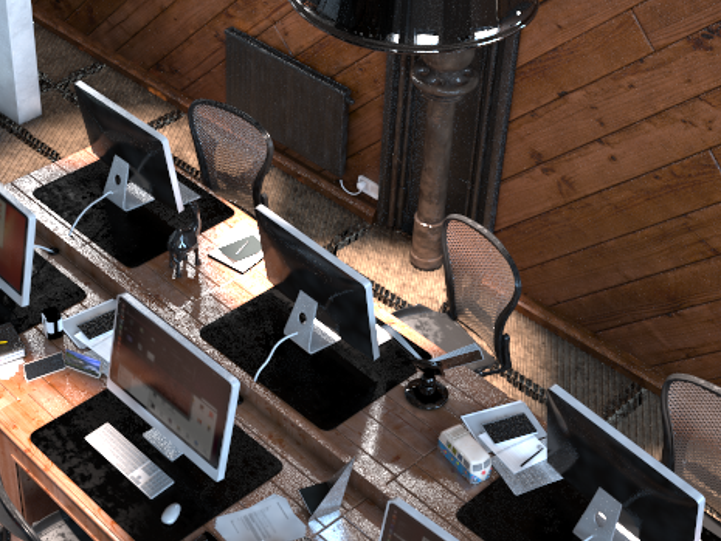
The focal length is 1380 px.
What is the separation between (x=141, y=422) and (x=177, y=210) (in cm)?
136

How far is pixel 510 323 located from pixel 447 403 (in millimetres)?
1654

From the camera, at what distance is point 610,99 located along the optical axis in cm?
658

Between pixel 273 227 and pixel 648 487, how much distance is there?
196cm

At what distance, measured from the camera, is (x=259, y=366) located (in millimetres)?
6082

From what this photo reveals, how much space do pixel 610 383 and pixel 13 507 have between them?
3.39 meters

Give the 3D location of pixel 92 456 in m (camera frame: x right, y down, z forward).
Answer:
(-1.09, 0.75, 5.62)

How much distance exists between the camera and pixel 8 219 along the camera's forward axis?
19.9 feet

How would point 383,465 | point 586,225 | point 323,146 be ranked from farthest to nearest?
point 323,146, point 586,225, point 383,465

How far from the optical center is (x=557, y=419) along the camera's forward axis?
532cm

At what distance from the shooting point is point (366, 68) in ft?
25.2

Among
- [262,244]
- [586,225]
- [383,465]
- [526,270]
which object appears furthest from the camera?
[526,270]

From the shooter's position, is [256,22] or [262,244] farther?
[256,22]

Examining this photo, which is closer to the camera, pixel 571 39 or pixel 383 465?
pixel 383 465

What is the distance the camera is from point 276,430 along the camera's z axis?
580 cm

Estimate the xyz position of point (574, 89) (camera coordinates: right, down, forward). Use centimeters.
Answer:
(104, -89, 671)

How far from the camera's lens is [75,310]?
248 inches

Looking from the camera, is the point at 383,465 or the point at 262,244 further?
the point at 262,244

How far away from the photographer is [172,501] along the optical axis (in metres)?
5.46

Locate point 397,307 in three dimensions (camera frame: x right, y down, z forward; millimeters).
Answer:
(202, 201, 7597)

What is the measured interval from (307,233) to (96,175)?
1.45m

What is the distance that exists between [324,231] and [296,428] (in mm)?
2526

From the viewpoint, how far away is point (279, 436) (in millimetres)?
5774
